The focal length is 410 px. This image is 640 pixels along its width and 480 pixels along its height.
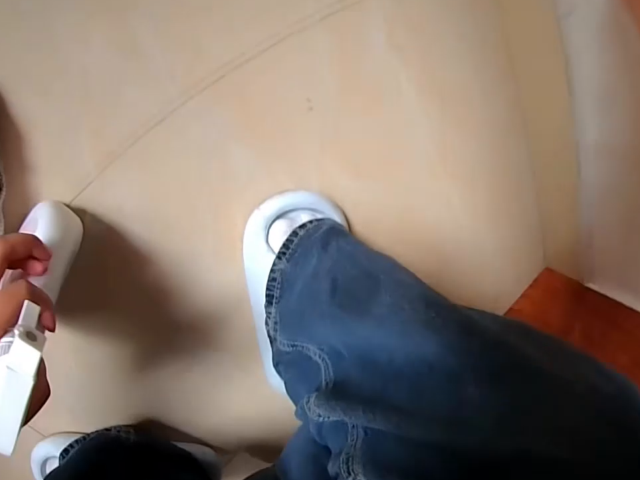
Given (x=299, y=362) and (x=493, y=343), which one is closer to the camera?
(x=493, y=343)

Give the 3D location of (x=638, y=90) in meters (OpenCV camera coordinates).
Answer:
(0.388, -0.205, 0.374)

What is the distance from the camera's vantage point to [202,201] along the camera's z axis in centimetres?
38.4

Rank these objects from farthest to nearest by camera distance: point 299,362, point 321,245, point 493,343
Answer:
point 299,362, point 321,245, point 493,343

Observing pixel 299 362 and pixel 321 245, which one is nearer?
pixel 321 245

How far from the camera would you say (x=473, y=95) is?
49.0 cm

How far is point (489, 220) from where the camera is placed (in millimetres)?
615

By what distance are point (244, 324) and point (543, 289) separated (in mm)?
613

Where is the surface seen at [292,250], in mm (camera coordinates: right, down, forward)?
(-25, 10, 382)

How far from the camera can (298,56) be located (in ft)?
1.237

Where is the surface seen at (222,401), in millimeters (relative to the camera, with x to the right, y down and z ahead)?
(-128, 191, 462)

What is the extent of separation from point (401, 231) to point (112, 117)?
0.384 m

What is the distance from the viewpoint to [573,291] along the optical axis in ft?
2.299

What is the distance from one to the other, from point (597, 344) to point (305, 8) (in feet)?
2.349

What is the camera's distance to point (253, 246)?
16.18 inches

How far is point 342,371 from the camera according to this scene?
294mm

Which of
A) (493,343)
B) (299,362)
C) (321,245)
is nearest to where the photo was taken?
(493,343)

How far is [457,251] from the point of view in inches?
24.07

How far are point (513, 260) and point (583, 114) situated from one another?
328 mm

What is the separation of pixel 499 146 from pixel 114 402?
619 mm

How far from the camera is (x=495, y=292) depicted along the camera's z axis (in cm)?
71.9

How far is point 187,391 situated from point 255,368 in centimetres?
9.1
